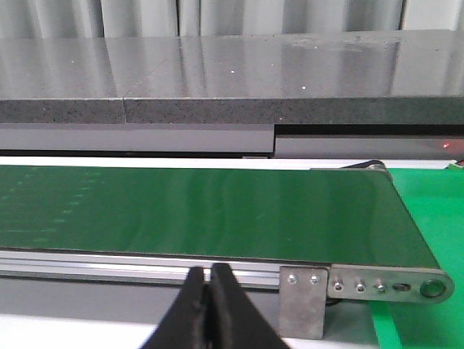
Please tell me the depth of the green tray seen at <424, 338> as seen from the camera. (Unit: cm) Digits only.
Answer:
31
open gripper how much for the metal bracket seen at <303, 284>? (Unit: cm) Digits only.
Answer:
3
